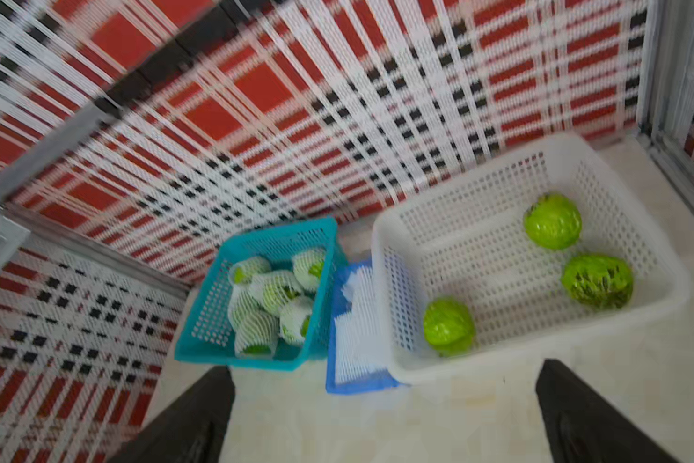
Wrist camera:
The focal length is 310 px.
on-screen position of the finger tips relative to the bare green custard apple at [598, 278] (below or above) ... below
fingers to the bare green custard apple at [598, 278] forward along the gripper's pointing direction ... 23.7 cm
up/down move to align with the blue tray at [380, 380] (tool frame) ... down: 31.9 cm
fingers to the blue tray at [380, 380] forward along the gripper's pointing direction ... 23.7 cm
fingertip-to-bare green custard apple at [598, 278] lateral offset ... right: 25.7 cm
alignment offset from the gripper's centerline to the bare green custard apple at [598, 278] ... right: 25.7 cm / down: 14.9 cm
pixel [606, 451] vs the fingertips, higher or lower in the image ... lower
